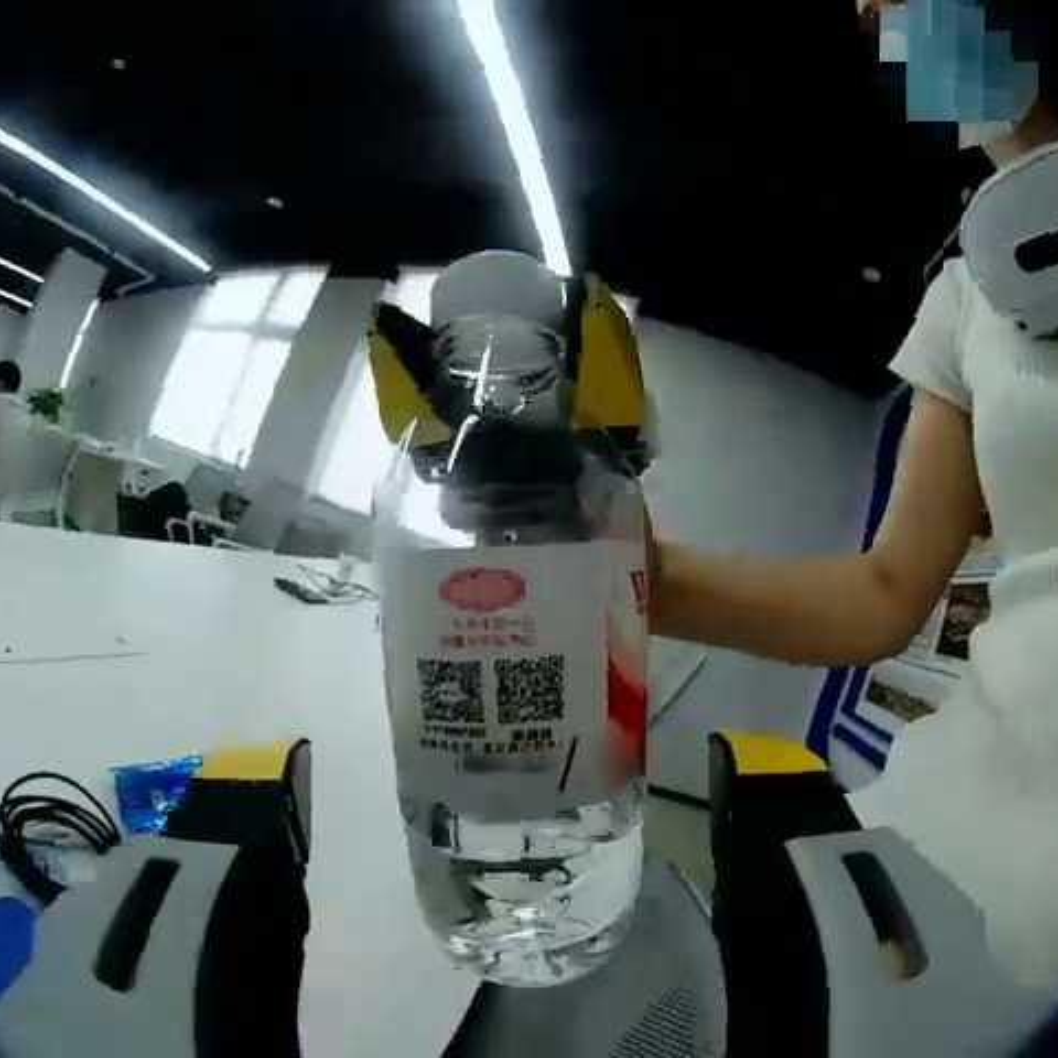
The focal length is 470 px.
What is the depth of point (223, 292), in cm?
345.9
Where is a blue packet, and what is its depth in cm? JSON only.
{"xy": [148, 787], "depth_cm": 26.9}
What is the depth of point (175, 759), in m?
0.350
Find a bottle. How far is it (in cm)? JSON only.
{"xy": [510, 519], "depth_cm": 7.6}
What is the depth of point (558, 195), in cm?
201.1
